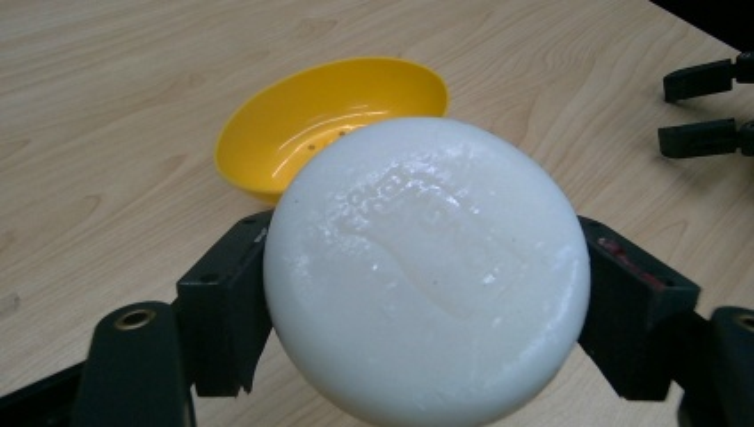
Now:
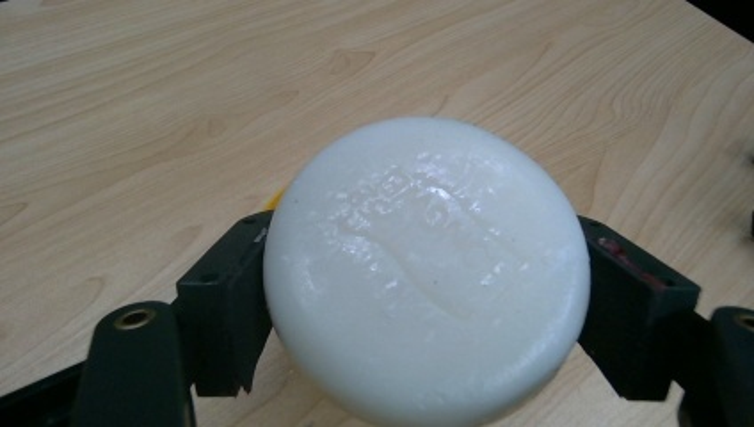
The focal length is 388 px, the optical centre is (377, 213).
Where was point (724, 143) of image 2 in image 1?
[640, 86]
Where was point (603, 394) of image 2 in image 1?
hidden
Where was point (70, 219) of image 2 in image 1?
[68, 152]
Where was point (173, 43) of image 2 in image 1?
[156, 16]
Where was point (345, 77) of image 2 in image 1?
[310, 40]
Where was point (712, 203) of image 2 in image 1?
[629, 132]
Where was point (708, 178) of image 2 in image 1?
[626, 113]
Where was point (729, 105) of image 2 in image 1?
[645, 58]
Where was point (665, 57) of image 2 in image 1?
[592, 22]
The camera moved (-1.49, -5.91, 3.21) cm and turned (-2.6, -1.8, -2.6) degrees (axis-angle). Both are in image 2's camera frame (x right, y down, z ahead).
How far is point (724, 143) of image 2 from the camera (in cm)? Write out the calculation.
Same point in image 1: (640, 86)
Lens distortion: small
Corrected for the turn = (640, 86) rotated by (2.6, 1.8, 2.6) degrees = (669, 76)
Shift in y = 76 - 143 = -67 px
Pixels from centre = 76 - 213 = -137 px
Depth = (focal length * move down - pixels from centre * move ahead) / shift = (388 * (-5.91) - (-137) * 3.21) / (-67) = (-2293.08 - (-439.77)) / (-67) = -1853.31 / (-67) = 27.7 cm
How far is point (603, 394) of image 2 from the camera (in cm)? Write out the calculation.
Same point in image 1: hidden, so can't triangulate
Depth ~ 18.6 cm
